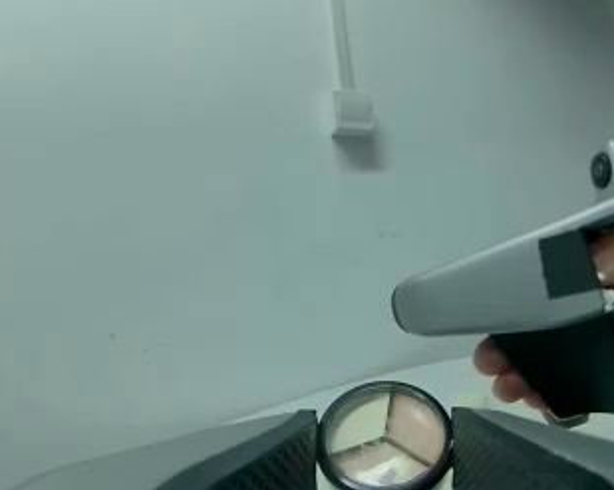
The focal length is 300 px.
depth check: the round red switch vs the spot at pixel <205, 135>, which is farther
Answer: I can't answer that: there isn't a round red switch in the photo.
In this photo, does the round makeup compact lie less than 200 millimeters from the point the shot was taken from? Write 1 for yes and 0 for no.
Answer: 1
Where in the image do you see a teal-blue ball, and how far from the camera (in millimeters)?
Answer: I can't tell, because I don't see any teal-blue ball.
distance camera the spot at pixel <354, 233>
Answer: 641 millimeters
